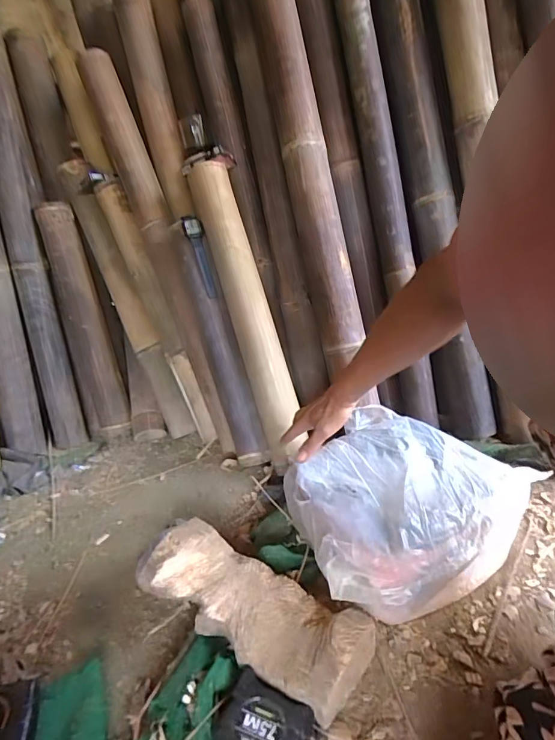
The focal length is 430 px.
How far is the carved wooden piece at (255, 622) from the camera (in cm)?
52.7
